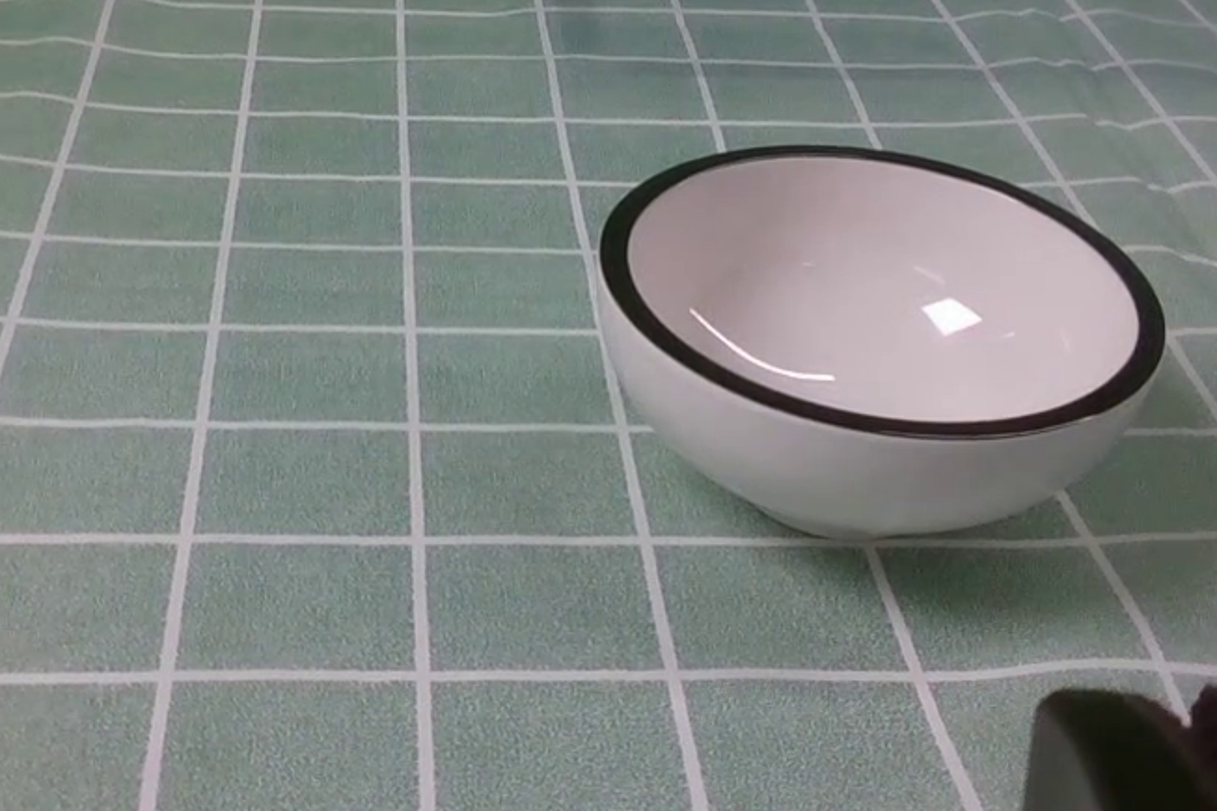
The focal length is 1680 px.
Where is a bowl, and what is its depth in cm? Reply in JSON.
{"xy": [876, 327], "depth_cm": 38.2}
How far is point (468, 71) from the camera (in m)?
0.53
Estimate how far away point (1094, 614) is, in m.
0.34
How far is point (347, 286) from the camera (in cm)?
42.5
